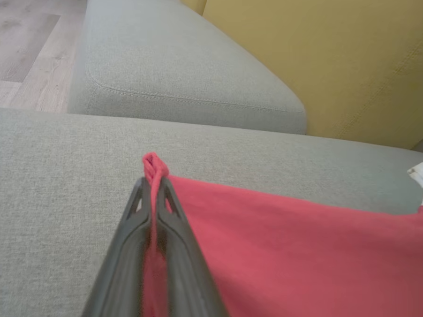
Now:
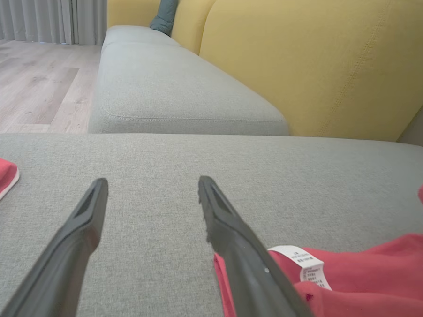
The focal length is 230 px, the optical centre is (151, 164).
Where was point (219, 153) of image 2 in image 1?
[257, 165]
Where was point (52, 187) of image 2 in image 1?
[6, 231]
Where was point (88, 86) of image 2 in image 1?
[70, 39]
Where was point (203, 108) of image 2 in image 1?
[218, 88]
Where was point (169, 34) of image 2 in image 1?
out of view
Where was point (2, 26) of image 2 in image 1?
out of view
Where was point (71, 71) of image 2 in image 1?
[50, 18]
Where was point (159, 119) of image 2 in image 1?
[163, 98]
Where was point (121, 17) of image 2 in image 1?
out of view
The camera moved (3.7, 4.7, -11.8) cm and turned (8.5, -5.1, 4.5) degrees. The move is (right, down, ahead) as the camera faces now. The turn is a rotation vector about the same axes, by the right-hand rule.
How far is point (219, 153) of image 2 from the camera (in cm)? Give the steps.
Match in image 1: (257, 165)
Lens distortion: small
With the camera's turn undone = (257, 165) rotated by (-8.5, 5.1, -4.5) degrees = (285, 191)
Shift in x = 285 − 219 = 66 px
Pixels from centre = 285 − 151 = 134 px
Depth = (focal length × move right − pixels from centre × move ahead) ÷ shift = (230 × 3.7 − 134 × (-11.8)) ÷ 66 = (851 − (-1581.2)) ÷ 66 = 2432.2 ÷ 66 = 36.9 cm
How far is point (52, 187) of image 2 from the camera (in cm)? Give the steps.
Match in image 1: (6, 231)
Lens distortion: small
With the camera's turn undone = (6, 231) rotated by (-8.5, 5.1, -4.5) degrees = (33, 276)
Shift in y = 276 − 187 = 89 px
Pixels from centre = 276 − 164 = 112 px
Depth = (focal length × move down − pixels from centre × move ahead) ÷ shift = (230 × 4.7 − 112 × (-11.8)) ÷ 89 = (1081 − (-1321.6)) ÷ 89 = 2402.6 ÷ 89 = 27.0 cm
